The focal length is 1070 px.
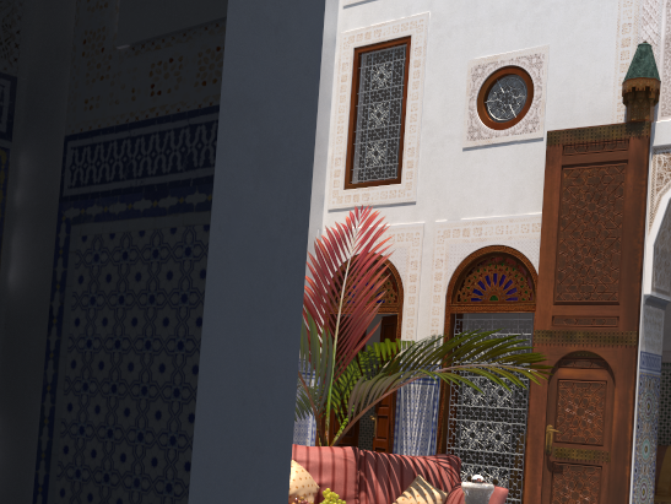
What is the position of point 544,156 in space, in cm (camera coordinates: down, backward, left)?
(-54, -639, -120)

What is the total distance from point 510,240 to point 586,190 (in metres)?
0.57

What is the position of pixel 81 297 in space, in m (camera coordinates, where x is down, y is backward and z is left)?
(0.06, -1.44, 0.34)

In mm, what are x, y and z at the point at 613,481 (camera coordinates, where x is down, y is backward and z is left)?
(1213, -5691, -1465)

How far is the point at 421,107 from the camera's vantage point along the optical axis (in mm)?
7011

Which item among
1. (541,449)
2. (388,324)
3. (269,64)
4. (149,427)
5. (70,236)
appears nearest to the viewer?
(269,64)

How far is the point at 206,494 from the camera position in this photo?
1055 mm

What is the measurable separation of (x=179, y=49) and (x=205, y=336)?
0.47 metres

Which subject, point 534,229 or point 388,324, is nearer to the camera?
point 534,229

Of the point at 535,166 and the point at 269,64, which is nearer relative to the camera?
the point at 269,64

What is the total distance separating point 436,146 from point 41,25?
539 cm

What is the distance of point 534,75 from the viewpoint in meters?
6.52

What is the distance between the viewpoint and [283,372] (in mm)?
1150

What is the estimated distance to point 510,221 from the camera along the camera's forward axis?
6.44 metres

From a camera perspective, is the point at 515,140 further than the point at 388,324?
No

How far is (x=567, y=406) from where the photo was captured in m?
5.92

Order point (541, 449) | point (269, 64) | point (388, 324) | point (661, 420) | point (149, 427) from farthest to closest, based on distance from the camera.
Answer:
1. point (661, 420)
2. point (388, 324)
3. point (541, 449)
4. point (149, 427)
5. point (269, 64)

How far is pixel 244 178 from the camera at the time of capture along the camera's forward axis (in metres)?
1.12

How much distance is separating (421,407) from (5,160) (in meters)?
5.25

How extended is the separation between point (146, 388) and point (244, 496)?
281mm

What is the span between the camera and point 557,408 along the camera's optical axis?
5.95 meters

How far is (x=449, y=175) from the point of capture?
6.79 meters

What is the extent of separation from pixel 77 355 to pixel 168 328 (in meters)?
0.18
